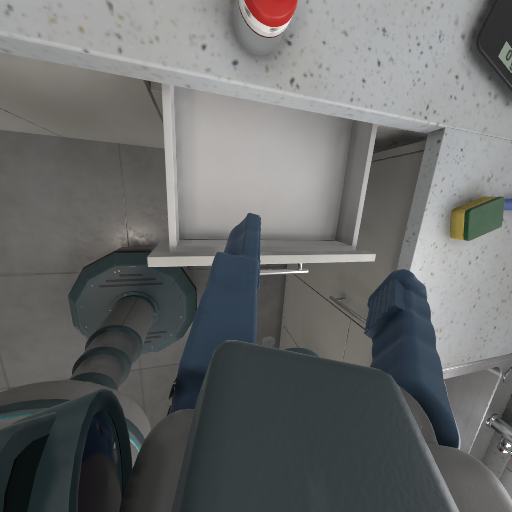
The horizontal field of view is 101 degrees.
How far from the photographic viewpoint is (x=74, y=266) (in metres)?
0.99

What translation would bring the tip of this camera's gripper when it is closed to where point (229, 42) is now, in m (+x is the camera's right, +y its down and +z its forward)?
(-0.032, -0.248, 0.107)

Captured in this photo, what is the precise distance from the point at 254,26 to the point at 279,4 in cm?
3.0

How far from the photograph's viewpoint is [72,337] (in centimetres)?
106.8

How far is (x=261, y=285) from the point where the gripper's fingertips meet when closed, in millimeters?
1144

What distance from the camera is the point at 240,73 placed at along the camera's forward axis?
268mm

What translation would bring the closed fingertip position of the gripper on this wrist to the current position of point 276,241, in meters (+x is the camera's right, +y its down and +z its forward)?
(0.046, -0.018, 0.317)

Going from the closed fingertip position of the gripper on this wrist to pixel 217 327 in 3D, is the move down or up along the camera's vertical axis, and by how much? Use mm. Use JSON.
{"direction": "down", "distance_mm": 36}

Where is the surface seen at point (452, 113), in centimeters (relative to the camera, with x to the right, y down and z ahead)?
(34.4, -25.0, 36.6)

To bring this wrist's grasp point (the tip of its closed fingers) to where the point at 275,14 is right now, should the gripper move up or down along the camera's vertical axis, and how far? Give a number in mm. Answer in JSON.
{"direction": "up", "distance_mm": 232}

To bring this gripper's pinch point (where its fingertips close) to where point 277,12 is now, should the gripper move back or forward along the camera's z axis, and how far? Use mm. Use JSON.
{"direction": "forward", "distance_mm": 63}

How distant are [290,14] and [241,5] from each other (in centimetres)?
5.2

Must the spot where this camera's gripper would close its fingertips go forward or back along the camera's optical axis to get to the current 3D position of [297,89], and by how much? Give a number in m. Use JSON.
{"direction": "forward", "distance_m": 0.141}

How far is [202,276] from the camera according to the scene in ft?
3.82

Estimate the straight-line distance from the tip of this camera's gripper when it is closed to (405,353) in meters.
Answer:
0.10

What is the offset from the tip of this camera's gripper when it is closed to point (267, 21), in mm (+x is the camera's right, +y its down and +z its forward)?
(12, -229, 67)

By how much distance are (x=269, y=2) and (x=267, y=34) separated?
26 millimetres

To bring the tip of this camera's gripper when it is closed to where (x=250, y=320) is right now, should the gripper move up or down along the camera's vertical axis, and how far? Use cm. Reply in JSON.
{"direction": "down", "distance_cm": 3.6}

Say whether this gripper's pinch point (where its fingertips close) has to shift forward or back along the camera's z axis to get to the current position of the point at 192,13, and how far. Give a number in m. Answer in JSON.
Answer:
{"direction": "forward", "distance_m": 0.091}

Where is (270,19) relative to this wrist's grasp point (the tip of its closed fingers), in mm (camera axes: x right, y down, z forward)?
(15, -229, 65)
